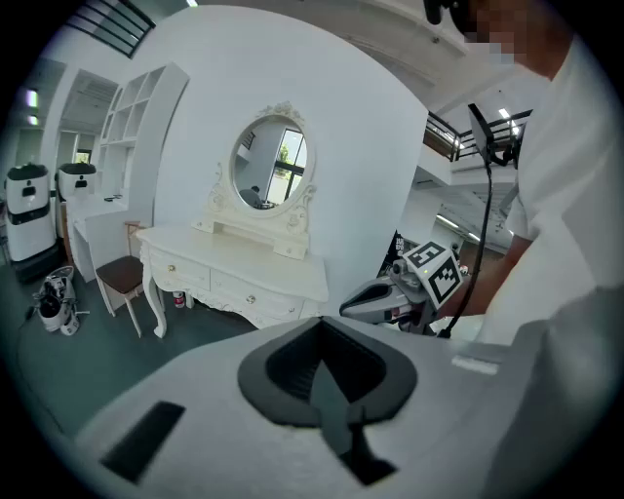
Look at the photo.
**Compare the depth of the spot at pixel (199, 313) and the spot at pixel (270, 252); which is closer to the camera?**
The spot at pixel (270, 252)

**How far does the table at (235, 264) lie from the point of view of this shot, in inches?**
23.8 inches

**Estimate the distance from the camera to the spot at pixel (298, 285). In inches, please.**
24.3 inches

